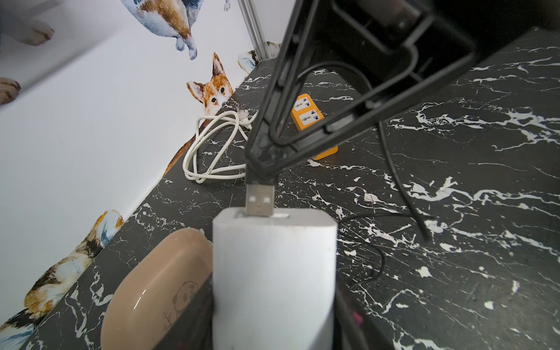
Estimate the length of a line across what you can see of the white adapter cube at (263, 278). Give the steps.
Actual size: about 4.5 cm
Endpoints: (212, 278), (334, 279)
Size in pixels = sqrt((334 - 212)^2 + (279 - 278)^2) = 122 px
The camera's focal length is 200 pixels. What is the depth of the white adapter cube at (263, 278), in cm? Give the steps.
Distance from the camera = focal length * actual size / size in pixels = 200 * 4.5 / 122 = 7.4 cm
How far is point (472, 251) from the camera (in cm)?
21.5
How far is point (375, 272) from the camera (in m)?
0.23
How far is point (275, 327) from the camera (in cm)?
7.1
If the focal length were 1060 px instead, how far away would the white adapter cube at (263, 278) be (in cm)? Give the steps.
Distance from the camera = focal length * actual size / size in pixels = 1060 * 4.5 / 122 = 39.1 cm
